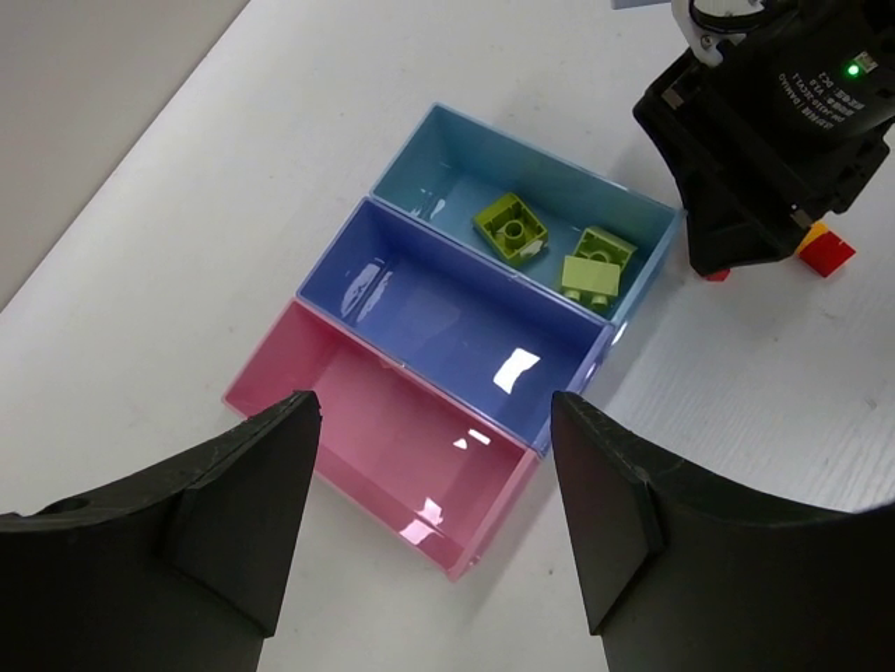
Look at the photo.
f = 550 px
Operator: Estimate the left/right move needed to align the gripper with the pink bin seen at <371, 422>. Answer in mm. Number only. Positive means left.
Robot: 47
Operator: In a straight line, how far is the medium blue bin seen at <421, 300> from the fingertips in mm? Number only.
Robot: 234
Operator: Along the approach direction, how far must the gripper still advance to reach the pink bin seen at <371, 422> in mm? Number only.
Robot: 107
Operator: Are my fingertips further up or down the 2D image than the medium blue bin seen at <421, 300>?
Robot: down
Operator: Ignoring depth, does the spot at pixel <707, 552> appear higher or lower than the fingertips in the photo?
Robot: lower
